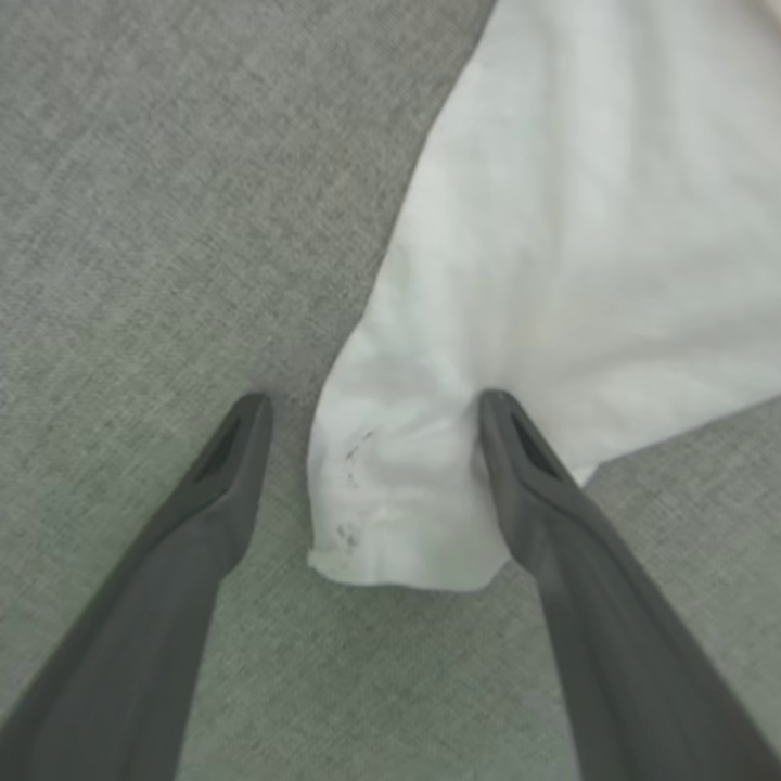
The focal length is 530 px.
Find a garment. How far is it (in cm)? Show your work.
Pixel: (662, 253)
Opposite edges: (482, 40), (688, 428)
Size in pixels = sqrt((688 - 482)^2 + (428 - 40)^2) = 439 px
Physical size ≈ 7.5 cm
Depth = focal length * physical size / size in pixels = 530 * 7.5 / 439 = 9.1 cm
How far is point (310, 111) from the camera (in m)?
0.086
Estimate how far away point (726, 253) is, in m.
0.085
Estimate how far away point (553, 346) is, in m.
0.093
